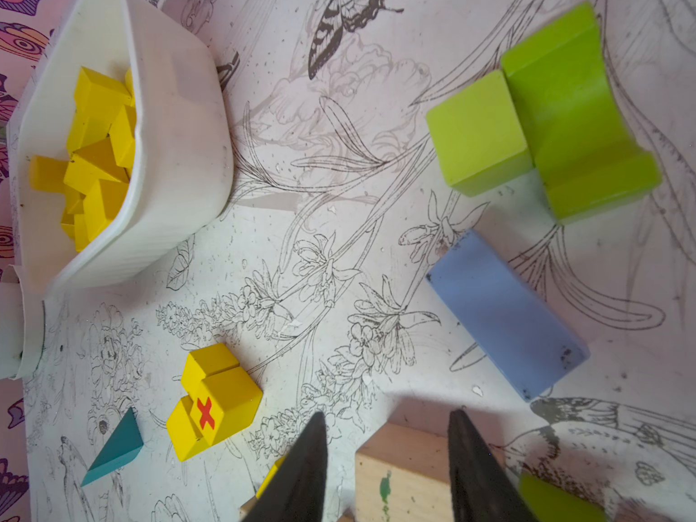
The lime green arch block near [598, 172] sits 0.098 m from the gripper's fingertips.
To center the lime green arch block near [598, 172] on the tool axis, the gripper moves 0.064 m right and 0.068 m up.
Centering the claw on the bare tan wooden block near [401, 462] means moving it 0.006 m right and 0.043 m down.
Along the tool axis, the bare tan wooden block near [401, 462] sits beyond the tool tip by 0.017 m.
